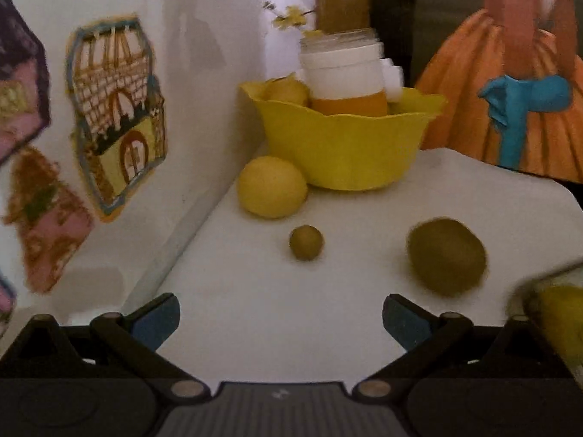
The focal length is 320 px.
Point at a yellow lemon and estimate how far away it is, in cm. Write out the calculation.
Pixel: (272, 187)
Edge pixels: (239, 176), (304, 201)
Size in pixels = sqrt((304 - 239)^2 + (201 - 176)^2) = 70 px
True size ≈ 6.2 cm
Distance = focal length * true size / size in pixels = 320 * 6.2 / 70 = 28.3 cm
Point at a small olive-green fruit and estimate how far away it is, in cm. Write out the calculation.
Pixel: (306, 242)
Edge pixels: (301, 260), (310, 225)
Size in pixels = sqrt((310 - 301)^2 + (260 - 225)^2) = 36 px
True size ≈ 2.7 cm
Distance = focal length * true size / size in pixels = 320 * 2.7 / 36 = 24.0 cm
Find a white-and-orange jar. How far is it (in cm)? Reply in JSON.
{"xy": [347, 81], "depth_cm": 27.0}
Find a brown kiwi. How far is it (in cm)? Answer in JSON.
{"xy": [446, 257], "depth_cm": 19.0}
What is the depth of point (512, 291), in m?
0.20
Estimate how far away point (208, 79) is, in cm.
24.8
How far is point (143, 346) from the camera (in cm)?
7.8
